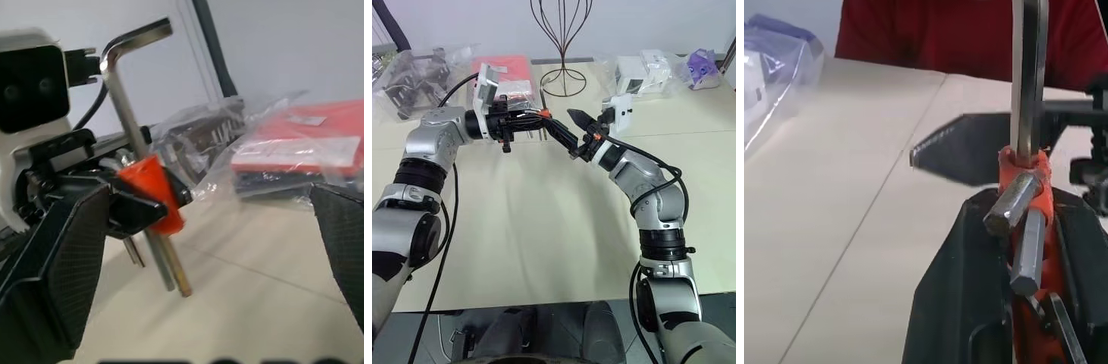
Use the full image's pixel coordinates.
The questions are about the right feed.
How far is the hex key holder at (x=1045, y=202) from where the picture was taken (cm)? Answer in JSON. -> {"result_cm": 7.5}
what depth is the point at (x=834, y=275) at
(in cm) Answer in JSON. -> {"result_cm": 30.4}
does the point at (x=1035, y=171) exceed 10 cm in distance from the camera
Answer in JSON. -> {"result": false}
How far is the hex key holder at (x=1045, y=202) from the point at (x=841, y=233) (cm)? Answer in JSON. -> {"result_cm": 28.2}
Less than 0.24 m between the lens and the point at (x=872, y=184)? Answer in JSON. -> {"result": false}
